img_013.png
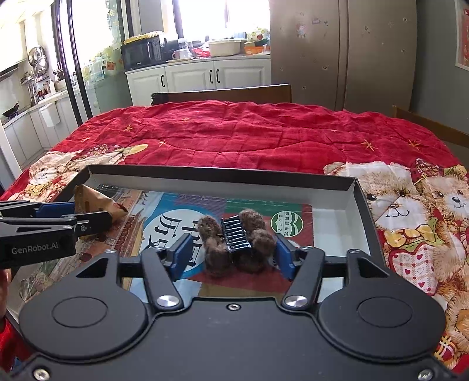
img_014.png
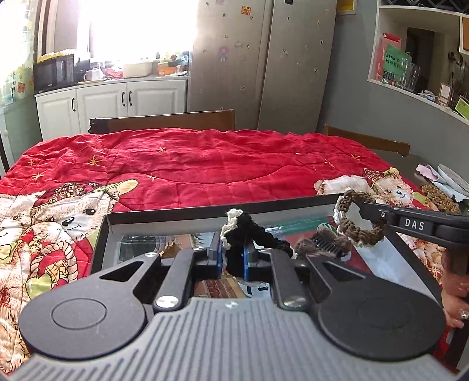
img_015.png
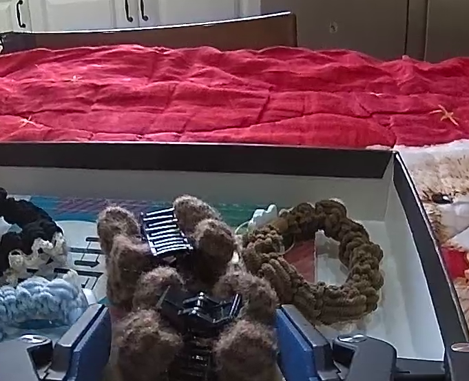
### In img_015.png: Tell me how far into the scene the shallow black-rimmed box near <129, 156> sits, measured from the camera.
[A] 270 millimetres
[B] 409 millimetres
[A] 270 millimetres

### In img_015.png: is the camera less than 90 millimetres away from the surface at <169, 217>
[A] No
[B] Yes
[A] No

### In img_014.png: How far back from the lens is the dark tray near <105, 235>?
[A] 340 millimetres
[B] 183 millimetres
[B] 183 millimetres

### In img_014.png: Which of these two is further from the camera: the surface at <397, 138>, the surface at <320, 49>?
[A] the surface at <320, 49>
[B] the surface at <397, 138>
[A] the surface at <320, 49>

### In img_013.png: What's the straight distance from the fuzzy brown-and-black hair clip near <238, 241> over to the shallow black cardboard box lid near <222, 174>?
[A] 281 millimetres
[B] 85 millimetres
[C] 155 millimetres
[B] 85 millimetres

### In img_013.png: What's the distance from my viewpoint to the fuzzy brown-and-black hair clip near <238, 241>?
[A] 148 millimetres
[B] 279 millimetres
[A] 148 millimetres

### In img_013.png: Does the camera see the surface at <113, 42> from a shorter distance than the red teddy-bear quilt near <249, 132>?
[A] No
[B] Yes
[A] No

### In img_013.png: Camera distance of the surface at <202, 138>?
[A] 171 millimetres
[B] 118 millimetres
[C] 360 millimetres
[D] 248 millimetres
[C] 360 millimetres

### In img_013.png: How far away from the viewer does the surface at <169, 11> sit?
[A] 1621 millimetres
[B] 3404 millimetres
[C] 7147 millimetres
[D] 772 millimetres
[A] 1621 millimetres

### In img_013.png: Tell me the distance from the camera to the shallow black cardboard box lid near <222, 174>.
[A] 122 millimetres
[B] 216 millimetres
[B] 216 millimetres

